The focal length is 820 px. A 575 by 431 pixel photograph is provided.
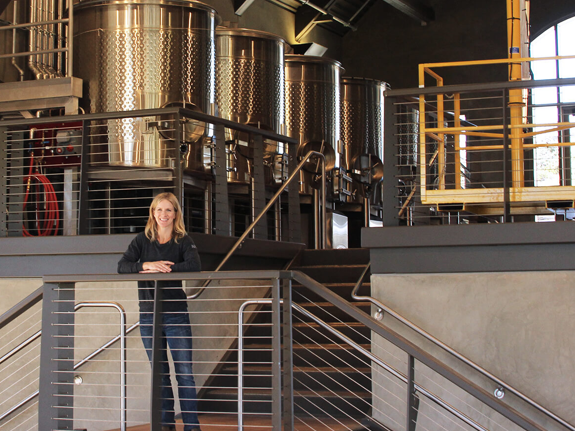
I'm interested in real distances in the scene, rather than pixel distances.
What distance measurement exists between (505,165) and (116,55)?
4.00 m

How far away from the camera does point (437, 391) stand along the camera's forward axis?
605 cm

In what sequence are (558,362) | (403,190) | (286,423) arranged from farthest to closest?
(403,190), (558,362), (286,423)

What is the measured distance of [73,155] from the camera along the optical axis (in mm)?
7873

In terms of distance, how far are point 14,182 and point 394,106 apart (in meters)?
3.37

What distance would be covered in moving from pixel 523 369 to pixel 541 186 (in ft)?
4.50

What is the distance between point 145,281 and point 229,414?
6.06 feet

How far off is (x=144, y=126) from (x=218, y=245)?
162cm

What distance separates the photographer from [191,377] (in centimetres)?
487

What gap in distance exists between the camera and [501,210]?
21.5ft

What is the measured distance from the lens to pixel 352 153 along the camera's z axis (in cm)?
1267

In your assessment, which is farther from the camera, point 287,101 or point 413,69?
point 413,69

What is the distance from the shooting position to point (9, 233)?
7195 millimetres

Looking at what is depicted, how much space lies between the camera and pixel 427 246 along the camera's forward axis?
6.13m

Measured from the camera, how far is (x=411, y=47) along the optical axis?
1709cm

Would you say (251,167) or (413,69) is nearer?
(251,167)

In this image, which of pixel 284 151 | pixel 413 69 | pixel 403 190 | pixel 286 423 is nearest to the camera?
pixel 286 423

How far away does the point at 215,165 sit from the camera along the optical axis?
718 cm

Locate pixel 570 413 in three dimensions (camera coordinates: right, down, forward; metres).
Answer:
(1.98, 1.38, 5.74)

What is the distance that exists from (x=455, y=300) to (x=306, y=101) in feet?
18.5

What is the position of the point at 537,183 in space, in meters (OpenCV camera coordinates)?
(4.82, -0.61, 15.86)

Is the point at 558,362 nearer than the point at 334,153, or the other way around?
the point at 558,362

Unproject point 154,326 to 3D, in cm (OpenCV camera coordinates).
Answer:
(-75, 63, 461)
